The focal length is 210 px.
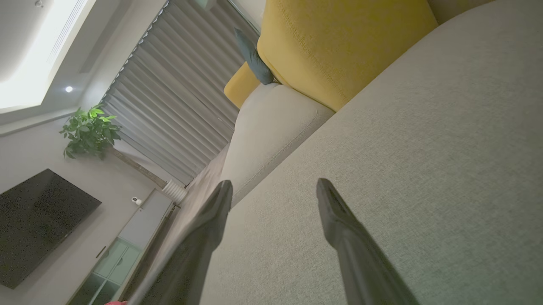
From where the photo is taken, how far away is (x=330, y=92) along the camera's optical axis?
23.08 inches

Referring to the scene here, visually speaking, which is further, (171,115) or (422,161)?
(171,115)

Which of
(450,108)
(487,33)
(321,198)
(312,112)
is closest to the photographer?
(321,198)

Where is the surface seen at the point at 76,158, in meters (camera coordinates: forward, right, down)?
(2.841, -2.738, -0.161)

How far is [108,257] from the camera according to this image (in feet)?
6.66

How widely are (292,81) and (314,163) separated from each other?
0.80 metres

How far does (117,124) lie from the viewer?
329.9 centimetres

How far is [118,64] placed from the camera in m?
3.31

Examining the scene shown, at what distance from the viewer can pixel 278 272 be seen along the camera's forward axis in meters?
0.26

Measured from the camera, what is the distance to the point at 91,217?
2.48 metres

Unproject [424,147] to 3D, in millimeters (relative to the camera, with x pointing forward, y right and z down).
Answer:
(217, 162, -23)

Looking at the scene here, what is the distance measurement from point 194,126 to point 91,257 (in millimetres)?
2459

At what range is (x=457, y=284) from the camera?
136 mm

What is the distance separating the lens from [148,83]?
3.48 meters

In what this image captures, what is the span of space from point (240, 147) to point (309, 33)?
58.9cm

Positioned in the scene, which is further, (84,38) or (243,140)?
(84,38)

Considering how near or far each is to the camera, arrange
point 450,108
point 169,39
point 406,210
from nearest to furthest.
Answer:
point 406,210
point 450,108
point 169,39

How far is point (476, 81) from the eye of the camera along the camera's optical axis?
0.724 ft

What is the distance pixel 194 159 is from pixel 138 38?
2141 mm

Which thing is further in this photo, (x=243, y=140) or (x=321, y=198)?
(x=243, y=140)

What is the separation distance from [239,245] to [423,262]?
27.6cm

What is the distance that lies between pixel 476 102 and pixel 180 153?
431.4 centimetres

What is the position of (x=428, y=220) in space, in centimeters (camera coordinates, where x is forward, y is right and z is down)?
(17.3, 13.2, 4.3)
